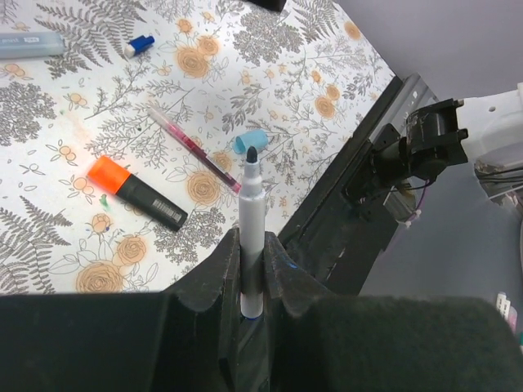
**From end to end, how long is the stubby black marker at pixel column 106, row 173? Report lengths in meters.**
It's about 0.104 m long.

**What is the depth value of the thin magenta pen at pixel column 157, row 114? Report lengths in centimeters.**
36.0 cm from the camera.

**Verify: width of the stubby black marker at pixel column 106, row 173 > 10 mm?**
yes

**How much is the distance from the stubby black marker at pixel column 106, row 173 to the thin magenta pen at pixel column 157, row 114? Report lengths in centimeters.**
~9.2 cm

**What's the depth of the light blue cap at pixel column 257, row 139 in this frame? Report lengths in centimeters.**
The camera is 40.8 cm from the light blue cap at pixel column 257, row 139.

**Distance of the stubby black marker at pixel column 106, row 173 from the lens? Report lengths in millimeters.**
312 mm.

